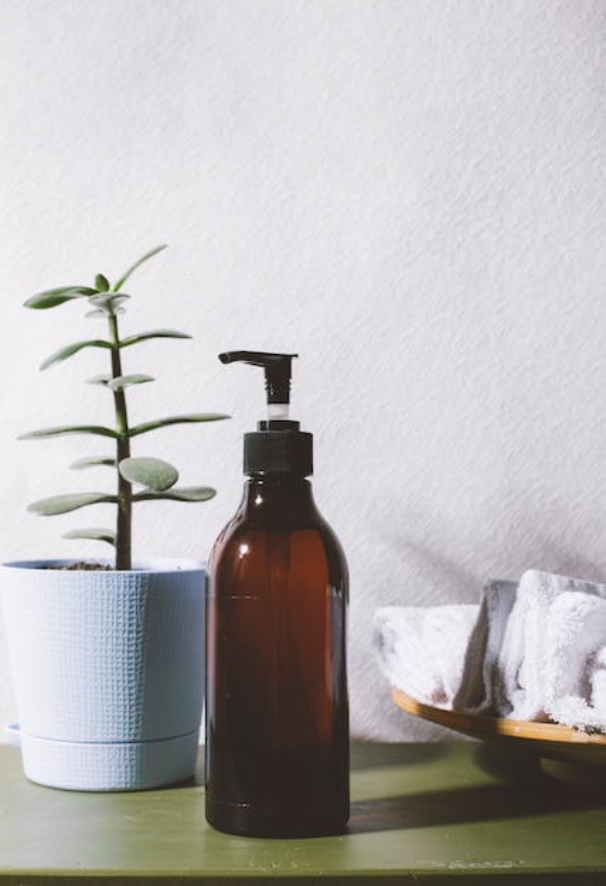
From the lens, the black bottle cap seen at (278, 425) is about 660 mm away.
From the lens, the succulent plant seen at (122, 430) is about 731 mm away.
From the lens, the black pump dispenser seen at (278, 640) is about 650 mm away.
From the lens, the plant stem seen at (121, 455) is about 728 mm away.
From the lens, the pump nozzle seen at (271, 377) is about 668 mm away.
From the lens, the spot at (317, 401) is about 849 mm away.
